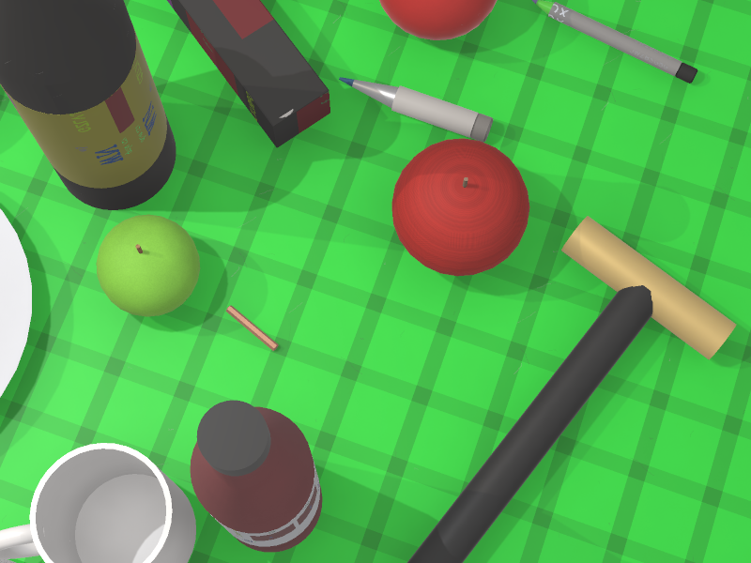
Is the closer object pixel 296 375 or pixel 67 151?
pixel 67 151

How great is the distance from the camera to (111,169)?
76.7cm

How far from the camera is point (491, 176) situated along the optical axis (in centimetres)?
76.0

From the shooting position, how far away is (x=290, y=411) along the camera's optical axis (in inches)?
31.31

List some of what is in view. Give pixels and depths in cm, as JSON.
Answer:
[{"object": "marker", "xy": [427, 109], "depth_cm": 83.3}]

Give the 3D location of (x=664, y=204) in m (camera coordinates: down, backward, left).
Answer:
(-0.049, -0.833, -0.182)

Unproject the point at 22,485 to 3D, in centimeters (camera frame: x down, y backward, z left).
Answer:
(12.1, -78.2, 20.9)

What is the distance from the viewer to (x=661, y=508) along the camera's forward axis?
780mm

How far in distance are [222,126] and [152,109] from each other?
9.7 centimetres

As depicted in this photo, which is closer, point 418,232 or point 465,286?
point 418,232

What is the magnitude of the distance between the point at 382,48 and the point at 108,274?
0.777 ft

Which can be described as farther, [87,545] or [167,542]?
[87,545]

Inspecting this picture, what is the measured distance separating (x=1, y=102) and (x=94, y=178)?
11.9cm

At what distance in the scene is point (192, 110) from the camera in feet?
2.788

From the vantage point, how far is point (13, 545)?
27.20 inches

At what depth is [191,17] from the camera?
2.721 feet

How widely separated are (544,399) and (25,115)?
0.333 m

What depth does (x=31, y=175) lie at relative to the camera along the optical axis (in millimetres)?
837
